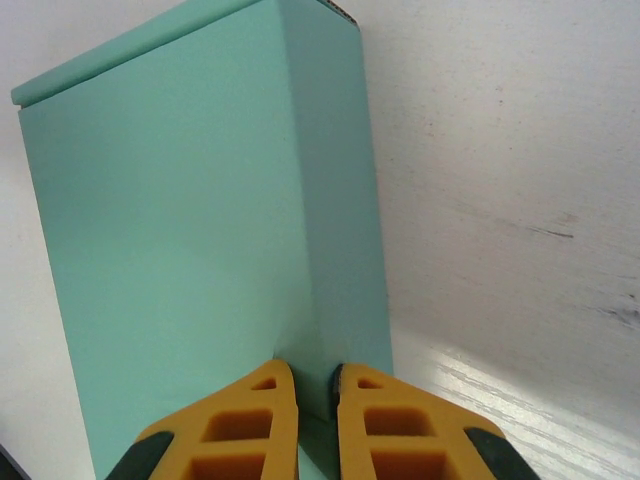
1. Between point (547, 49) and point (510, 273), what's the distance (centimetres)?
approx. 4.9 centimetres
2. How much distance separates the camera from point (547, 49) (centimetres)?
approx. 8.1 centimetres
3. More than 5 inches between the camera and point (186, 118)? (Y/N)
N
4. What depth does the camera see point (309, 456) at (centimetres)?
approx. 8.3 centimetres
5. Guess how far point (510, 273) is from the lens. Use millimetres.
approx. 92 millimetres
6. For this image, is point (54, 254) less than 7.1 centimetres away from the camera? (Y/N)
N
